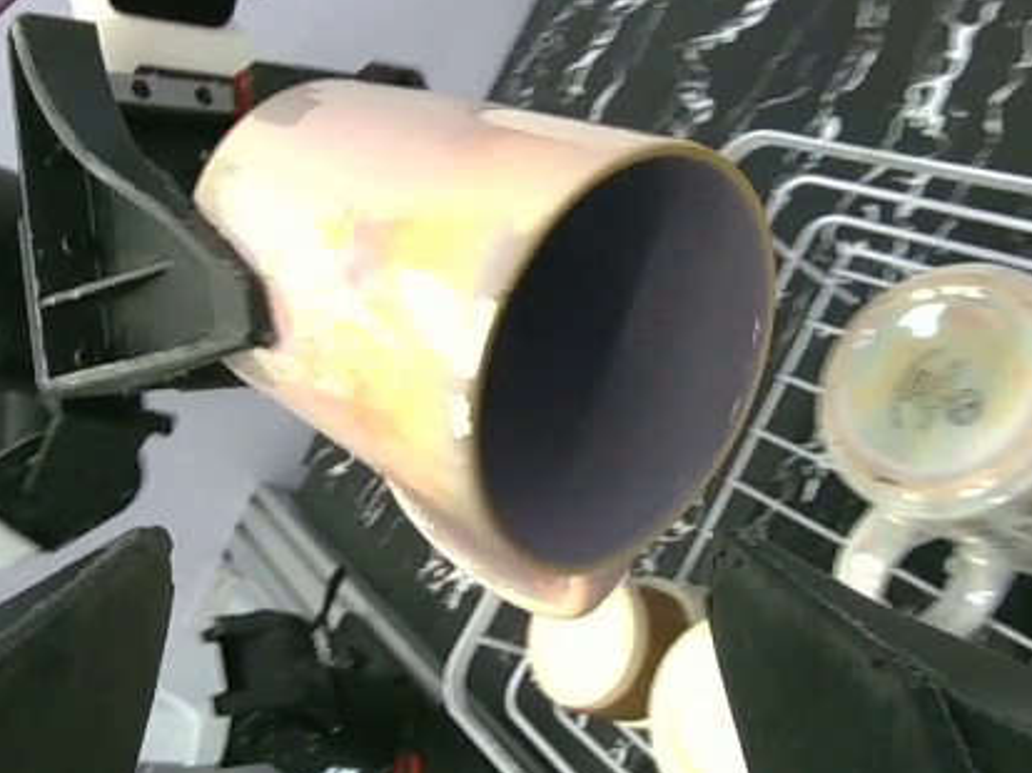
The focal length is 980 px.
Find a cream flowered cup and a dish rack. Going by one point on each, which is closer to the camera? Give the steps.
Cream flowered cup: at (474, 360), depth ≈ 15.4 cm
Dish rack: at (863, 220), depth ≈ 51.5 cm
Comparison: 15.4 < 51.5
Answer: cream flowered cup
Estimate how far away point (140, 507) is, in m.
0.855
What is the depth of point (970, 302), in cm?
31.0
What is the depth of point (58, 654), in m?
0.106
